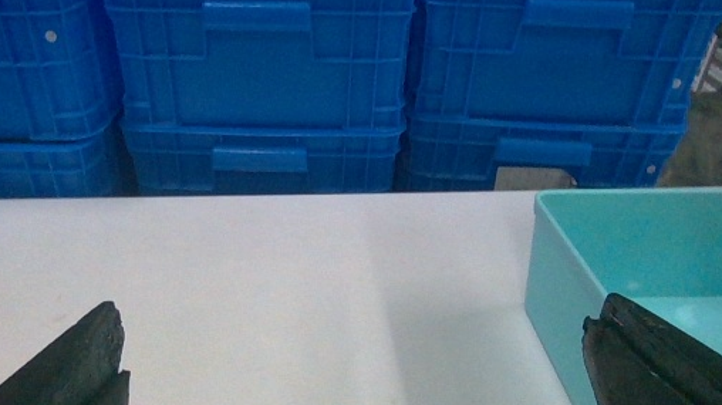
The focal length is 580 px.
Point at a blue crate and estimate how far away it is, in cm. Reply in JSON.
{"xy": [290, 51], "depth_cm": 57.8}
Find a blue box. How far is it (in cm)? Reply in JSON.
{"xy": [515, 49], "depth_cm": 60.9}
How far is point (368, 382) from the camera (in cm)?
39.4
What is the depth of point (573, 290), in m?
0.361
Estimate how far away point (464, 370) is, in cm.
40.3
